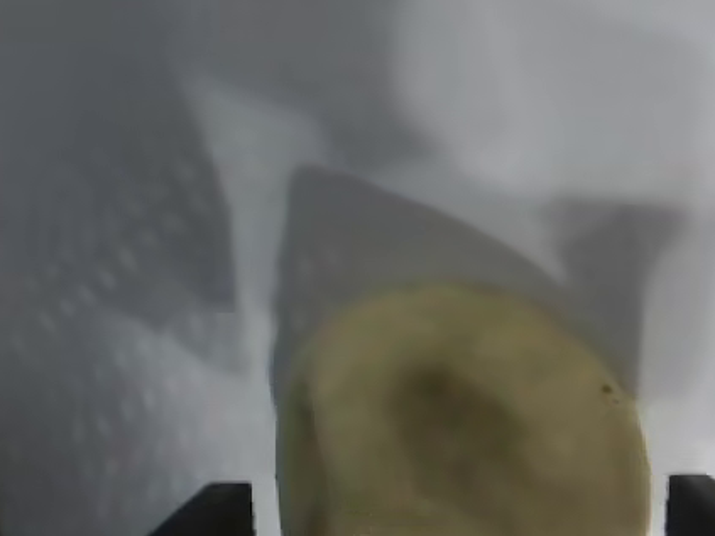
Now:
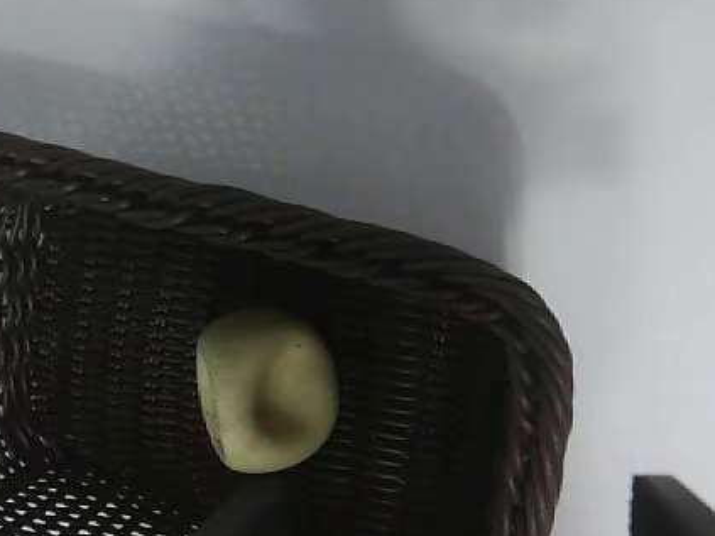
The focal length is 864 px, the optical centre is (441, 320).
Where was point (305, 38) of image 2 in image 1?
out of view
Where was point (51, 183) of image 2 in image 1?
out of view
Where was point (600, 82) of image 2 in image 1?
out of view
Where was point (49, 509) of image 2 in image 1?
out of view
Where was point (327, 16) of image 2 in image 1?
out of view
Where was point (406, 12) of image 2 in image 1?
out of view
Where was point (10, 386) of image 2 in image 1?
out of view
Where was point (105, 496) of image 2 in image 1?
out of view
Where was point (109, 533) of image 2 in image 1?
out of view
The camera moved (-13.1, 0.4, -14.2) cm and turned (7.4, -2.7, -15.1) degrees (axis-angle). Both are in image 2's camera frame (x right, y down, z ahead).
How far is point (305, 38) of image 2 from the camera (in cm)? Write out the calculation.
Match in image 1: out of view, so can't triangulate
Estimated depth ≈ 35.4 cm
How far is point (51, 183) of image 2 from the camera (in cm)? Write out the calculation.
Match in image 1: out of view, so can't triangulate
Estimated depth ≈ 26.8 cm
